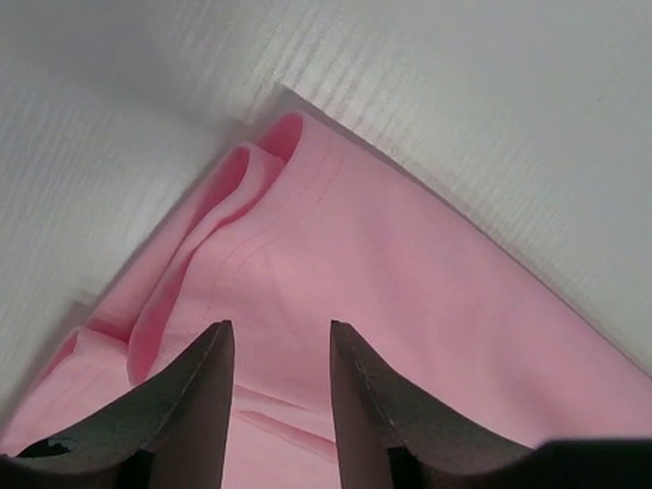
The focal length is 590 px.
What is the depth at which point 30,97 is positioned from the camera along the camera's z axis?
0.168m

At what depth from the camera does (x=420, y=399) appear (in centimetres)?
9.4

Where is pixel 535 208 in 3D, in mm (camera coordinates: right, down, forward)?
(80, -14, 232)

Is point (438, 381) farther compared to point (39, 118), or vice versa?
point (438, 381)

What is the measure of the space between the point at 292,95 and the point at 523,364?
0.554 ft

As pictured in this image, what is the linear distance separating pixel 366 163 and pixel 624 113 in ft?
0.313

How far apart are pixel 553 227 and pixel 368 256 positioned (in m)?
0.076

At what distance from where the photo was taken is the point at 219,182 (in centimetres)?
19.0

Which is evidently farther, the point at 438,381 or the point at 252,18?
the point at 438,381

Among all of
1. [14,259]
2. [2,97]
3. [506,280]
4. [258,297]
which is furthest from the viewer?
[506,280]

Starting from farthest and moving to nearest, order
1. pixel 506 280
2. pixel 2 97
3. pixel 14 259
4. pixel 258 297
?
pixel 506 280 > pixel 258 297 > pixel 14 259 > pixel 2 97

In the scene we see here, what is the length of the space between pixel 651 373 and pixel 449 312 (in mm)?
124

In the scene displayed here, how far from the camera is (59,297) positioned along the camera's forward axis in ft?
0.666

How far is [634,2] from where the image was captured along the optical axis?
7.75 inches

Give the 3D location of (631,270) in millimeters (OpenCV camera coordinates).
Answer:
(131, 11, 260)

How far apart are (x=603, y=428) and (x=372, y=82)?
231 millimetres

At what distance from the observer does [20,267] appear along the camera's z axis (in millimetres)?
194

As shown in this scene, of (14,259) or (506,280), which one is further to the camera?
(506,280)

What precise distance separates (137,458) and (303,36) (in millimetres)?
144

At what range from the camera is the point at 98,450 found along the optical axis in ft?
0.222

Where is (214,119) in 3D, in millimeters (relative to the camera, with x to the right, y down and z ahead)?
(-35, -39, 184)

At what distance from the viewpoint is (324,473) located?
275mm

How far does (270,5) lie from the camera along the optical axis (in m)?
0.171
